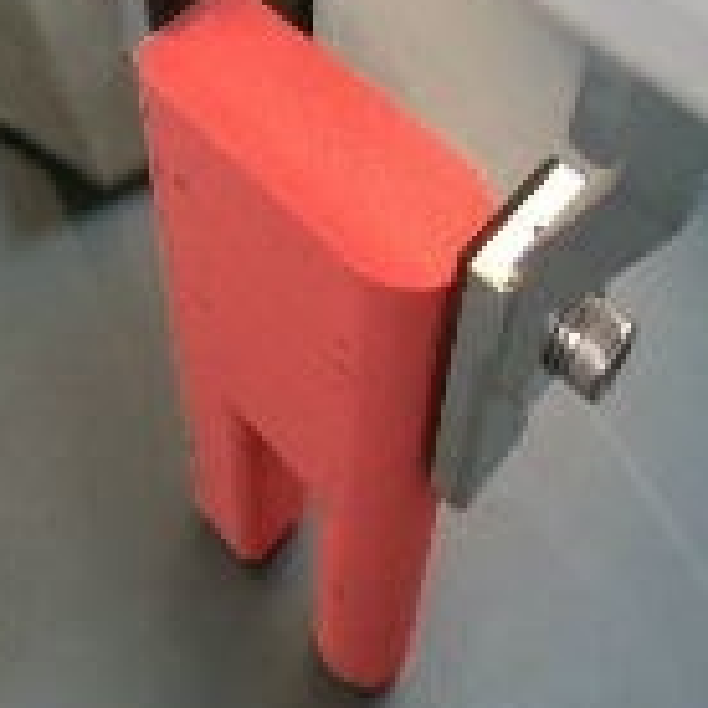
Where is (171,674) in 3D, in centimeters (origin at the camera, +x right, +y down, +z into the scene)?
(-4.5, 5.9, 19.0)

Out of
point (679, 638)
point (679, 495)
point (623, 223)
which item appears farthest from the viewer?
point (679, 495)

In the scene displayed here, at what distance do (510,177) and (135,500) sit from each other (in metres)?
0.151

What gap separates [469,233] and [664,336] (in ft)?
0.503

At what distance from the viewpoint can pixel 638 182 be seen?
104 millimetres

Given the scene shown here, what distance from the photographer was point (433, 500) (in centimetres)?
15.6

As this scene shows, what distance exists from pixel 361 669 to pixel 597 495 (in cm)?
8.1

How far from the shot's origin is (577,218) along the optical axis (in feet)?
0.360

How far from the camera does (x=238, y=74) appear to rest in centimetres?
13.8

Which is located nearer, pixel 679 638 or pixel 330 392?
pixel 330 392

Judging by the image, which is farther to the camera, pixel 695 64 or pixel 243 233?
pixel 243 233

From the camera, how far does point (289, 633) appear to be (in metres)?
0.198

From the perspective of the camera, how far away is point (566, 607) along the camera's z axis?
8.22 inches

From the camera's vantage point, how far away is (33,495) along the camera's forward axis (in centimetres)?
20.9

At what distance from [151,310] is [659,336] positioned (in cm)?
15.5

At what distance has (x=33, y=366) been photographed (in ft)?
0.749

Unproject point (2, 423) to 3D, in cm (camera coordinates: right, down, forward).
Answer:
(-10.0, 1.5, 21.9)

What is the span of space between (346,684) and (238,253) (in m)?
0.093

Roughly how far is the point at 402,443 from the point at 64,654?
104mm

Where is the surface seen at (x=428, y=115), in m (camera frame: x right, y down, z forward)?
(0.026, -0.062, 0.292)

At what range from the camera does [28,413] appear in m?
0.221

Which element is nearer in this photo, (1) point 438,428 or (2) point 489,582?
(1) point 438,428

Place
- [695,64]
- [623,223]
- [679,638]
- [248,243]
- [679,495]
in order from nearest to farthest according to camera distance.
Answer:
[695,64], [623,223], [248,243], [679,638], [679,495]
